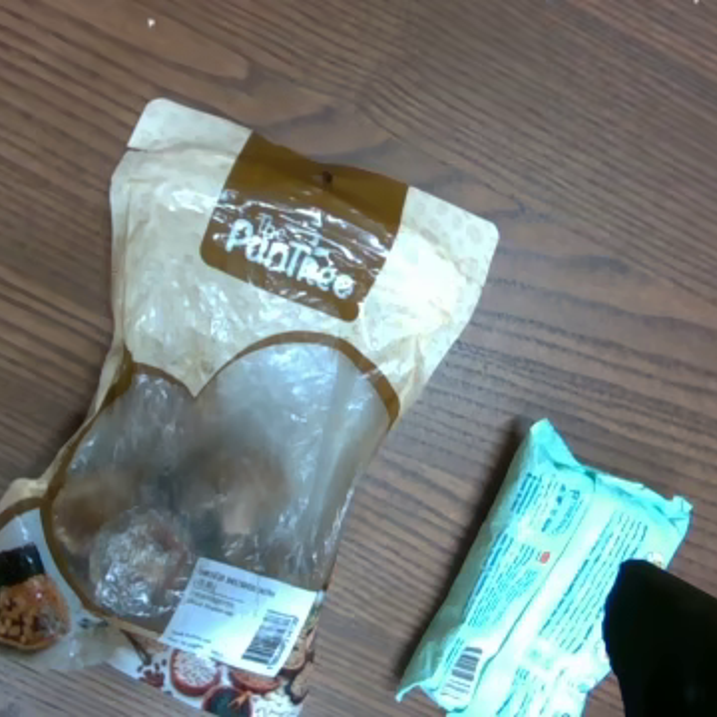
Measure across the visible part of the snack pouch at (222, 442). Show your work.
Physical size ≈ 20.8 cm
Edges: (138, 678), (321, 166)
Apparent size = √((321 − 138)² + (678 − 166)²) = 544 px
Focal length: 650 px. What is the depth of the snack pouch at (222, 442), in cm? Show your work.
Distance = focal length × physical size / apparent size = 650 × 20.8 / 544 = 24.9 cm
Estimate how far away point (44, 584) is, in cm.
23.1
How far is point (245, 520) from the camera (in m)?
0.239
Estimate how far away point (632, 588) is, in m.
0.090
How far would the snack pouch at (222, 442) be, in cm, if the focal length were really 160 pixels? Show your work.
Distance = focal length × physical size / apparent size = 160 × 20.8 / 544 = 6.1 cm
